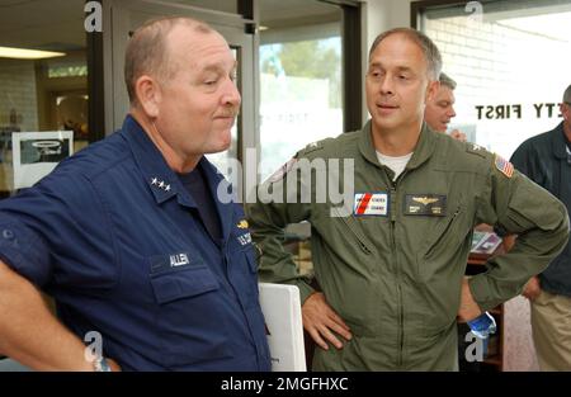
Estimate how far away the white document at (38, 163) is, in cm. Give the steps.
Edges: (11, 152), (73, 152)
True size ≈ 30.0 cm
Size in the image = 73 − 11 = 62 px
Focal length ≈ 700 px
Distance from the camera = focal length × true size / size in the image = 700 × 30.0 / 62 = 338.7 cm
